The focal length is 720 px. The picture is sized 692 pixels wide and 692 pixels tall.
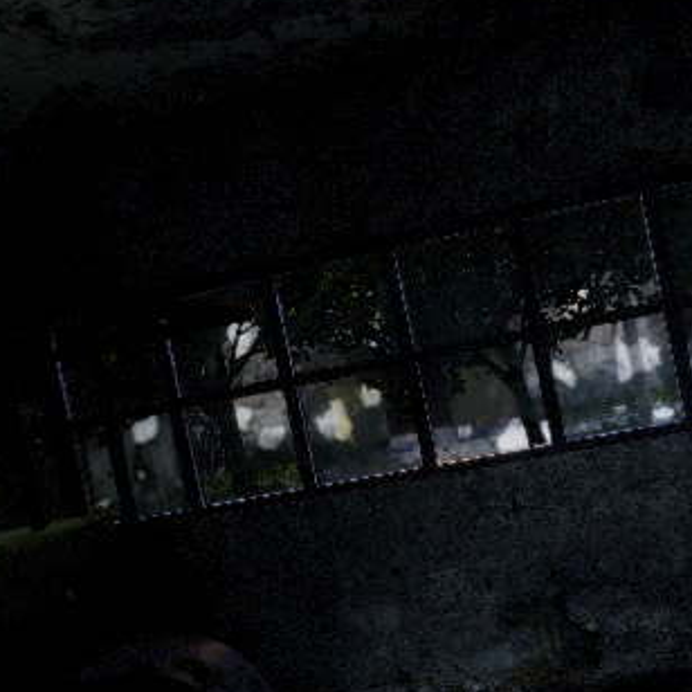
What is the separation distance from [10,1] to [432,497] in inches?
213

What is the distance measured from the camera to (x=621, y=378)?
27.9 m

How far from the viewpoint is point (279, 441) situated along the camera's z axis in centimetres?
3188

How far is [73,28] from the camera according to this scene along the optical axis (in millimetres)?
6008

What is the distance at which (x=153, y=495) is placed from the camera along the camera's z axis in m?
26.3

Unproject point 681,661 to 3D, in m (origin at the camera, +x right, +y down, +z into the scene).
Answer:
(3.32, 3.12, 6.60)

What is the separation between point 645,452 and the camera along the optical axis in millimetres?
6639

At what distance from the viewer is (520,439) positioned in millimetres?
25205

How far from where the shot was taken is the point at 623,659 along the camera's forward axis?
22.2 ft

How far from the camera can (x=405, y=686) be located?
7.36 metres

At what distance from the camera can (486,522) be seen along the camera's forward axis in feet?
23.2

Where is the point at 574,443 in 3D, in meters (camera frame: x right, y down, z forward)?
(2.29, 0.99, 6.86)

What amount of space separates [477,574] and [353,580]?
4.25ft

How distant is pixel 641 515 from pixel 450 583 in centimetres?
203

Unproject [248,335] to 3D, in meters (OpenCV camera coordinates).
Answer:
(-3.98, -0.34, 32.12)
